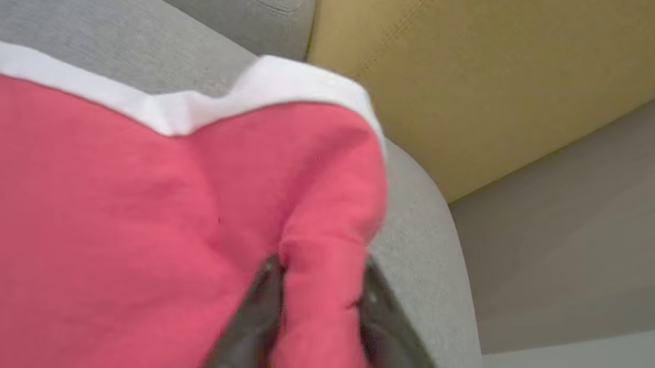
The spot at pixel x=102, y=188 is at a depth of 6in.
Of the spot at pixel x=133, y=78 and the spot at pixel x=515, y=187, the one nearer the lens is the spot at pixel x=133, y=78.
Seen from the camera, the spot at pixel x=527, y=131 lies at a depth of 17in.
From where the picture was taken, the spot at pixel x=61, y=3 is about 8in away.
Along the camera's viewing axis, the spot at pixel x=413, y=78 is 15in out.
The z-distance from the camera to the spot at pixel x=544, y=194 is 19in.
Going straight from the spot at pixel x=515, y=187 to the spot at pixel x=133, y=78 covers 19in.
